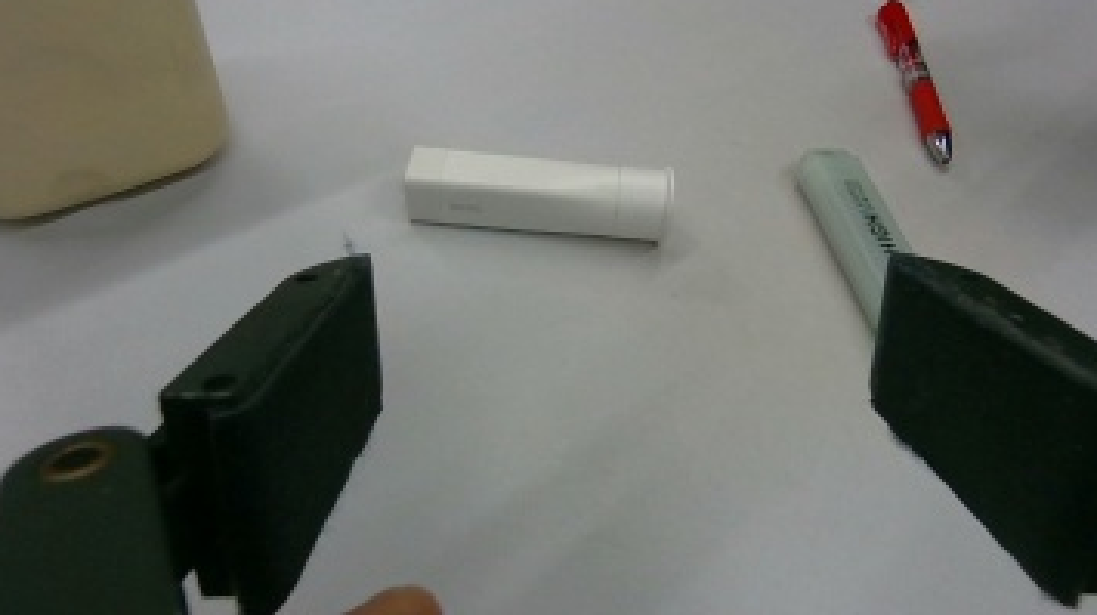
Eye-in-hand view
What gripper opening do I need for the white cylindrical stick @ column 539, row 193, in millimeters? It measures about 24 millimeters.
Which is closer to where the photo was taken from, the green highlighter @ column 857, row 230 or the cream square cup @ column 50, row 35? Pretty sure it's the cream square cup.
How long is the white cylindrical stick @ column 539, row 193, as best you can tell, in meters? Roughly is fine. I'd say 0.09 meters.
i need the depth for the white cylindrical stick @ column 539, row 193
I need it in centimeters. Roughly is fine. Depth: 22 centimeters.
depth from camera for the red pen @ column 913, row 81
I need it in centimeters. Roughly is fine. It's about 32 centimeters away.
